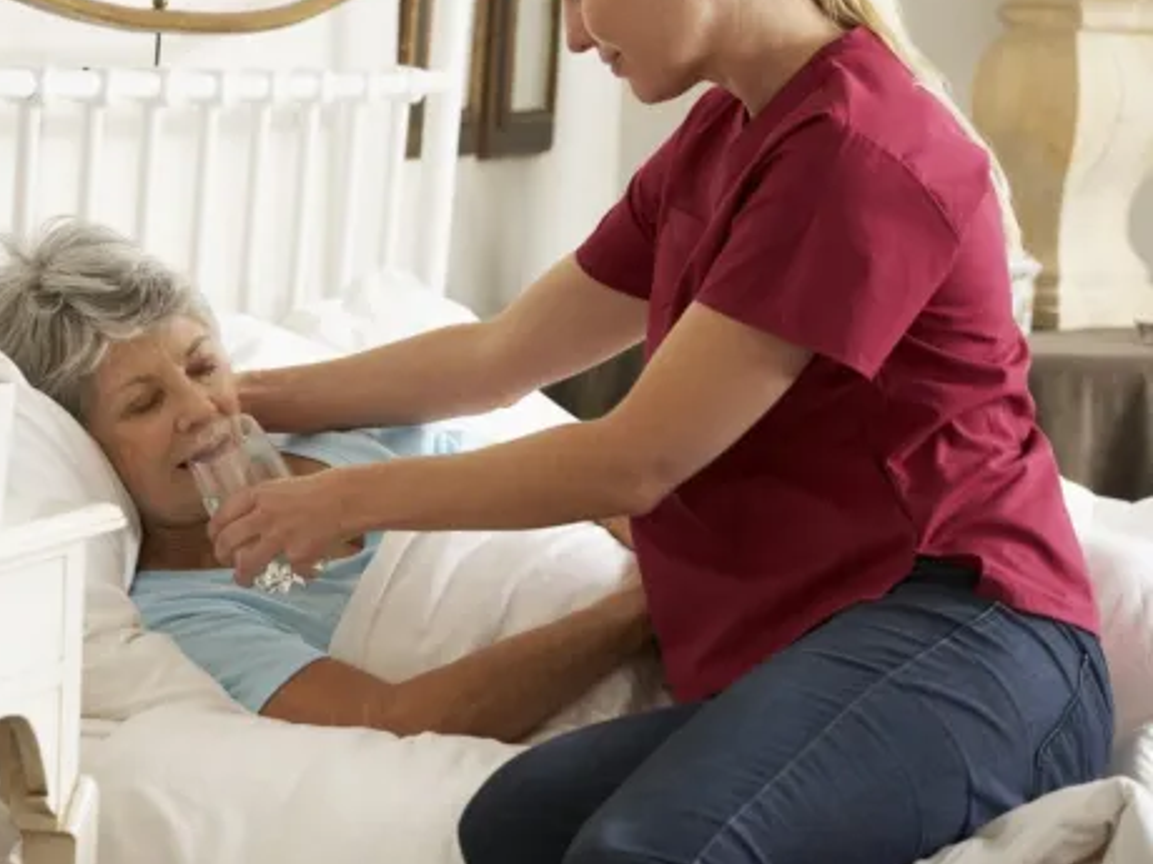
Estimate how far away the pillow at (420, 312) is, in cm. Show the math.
Opposite edges: (276, 335), (574, 417)
Real size ≈ 33.4 cm
Apparent size = √((574 − 276)² + (417 − 335)²) = 309 px
Focal length ≈ 3780 px
Depth = focal length × real size ÷ apparent size = 3780 × 33.4 ÷ 309 = 408.6 cm
